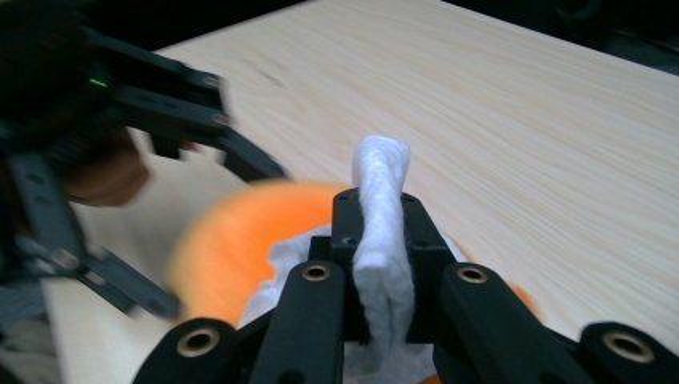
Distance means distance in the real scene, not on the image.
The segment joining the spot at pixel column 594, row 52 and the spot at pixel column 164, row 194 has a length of 50.7cm.
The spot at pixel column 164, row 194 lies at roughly 29.2cm from the camera.
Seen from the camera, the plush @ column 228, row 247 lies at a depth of 12.4cm.
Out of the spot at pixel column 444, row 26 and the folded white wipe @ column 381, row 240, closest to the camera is the folded white wipe @ column 381, row 240.
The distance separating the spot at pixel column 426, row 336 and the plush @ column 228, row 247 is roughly 7.6cm.
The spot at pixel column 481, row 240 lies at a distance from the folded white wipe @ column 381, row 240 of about 19.2cm.
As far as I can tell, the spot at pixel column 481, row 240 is 24.4cm from the camera.
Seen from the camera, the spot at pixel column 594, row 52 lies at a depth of 42.0cm.
